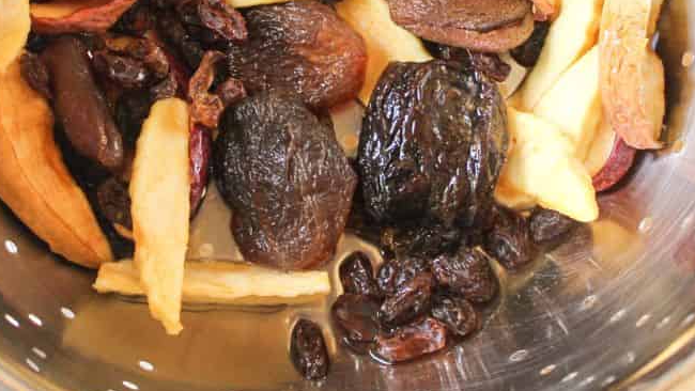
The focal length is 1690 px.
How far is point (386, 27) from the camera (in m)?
0.408
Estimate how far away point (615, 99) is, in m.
0.383
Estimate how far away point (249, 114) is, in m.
0.389
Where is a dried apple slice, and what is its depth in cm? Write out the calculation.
Location: (221, 282)
Edges: (93, 282), (327, 286)
Size in pixels = √((327 - 93)² + (286 - 282)²) = 234 px
Real size ≈ 5.3 cm
Depth = focal length · real size / size in pixels = 1690 · 5.3 / 234 = 38.3 cm
